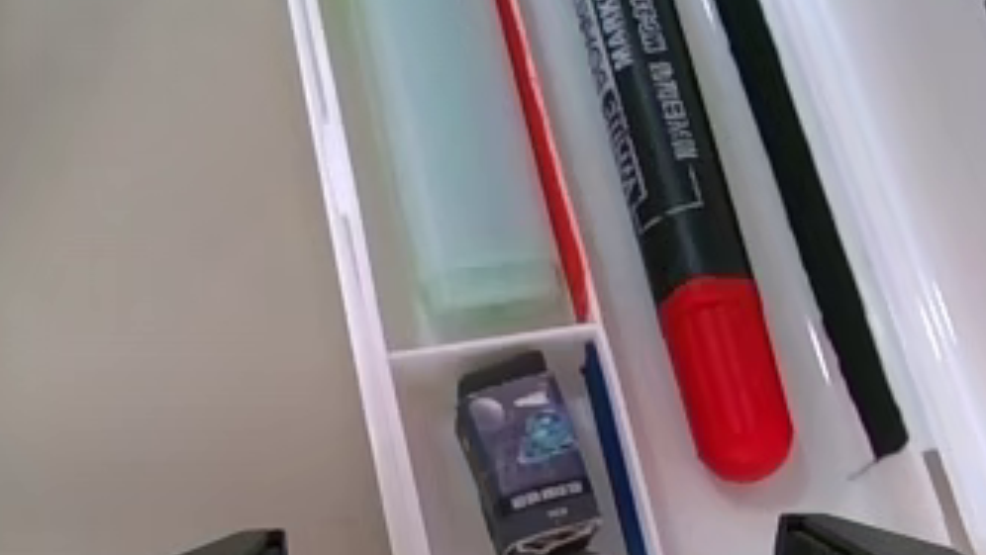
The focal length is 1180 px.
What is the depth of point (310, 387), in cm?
20.4
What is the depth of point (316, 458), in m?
0.200
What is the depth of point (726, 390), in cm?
19.7
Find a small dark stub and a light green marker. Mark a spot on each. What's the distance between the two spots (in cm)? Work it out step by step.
Small dark stub: at (530, 467), depth ≈ 19.3 cm
Light green marker: at (423, 25), depth ≈ 22.5 cm
Gap across the image ≈ 8.7 cm
Depth gap = 22.5 - 19.3 = 3.2 cm
Total distance = sqrt(gap across the image^2 + depth gap^2) = sqrt(8.7^2 + 3.2^2) = 9.3 cm
